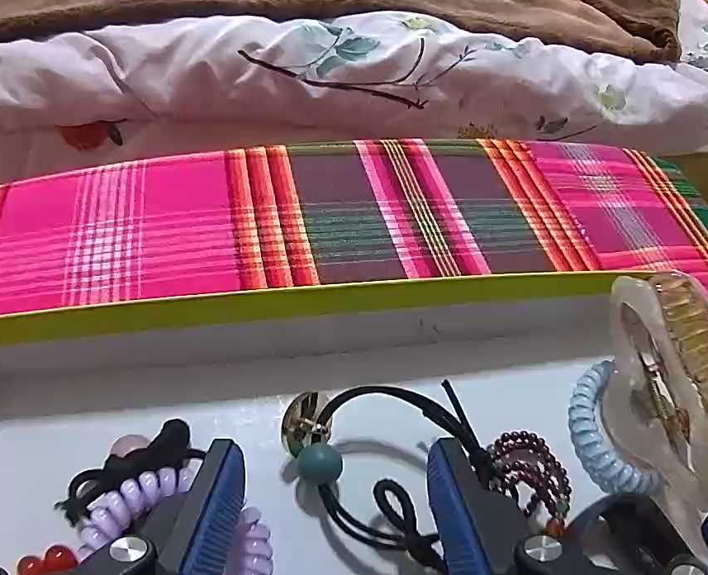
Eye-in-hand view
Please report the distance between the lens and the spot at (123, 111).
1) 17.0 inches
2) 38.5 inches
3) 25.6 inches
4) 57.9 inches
1) 17.0 inches
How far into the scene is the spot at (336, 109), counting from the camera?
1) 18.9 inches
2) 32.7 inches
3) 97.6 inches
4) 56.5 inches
1) 18.9 inches
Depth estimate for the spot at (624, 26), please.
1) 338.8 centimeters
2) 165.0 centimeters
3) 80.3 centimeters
3) 80.3 centimeters
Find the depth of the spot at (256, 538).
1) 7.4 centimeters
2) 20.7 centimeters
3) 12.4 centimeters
3) 12.4 centimeters
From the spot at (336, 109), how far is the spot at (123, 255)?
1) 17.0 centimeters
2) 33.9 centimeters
2) 33.9 centimeters
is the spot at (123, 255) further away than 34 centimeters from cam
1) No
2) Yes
1) No
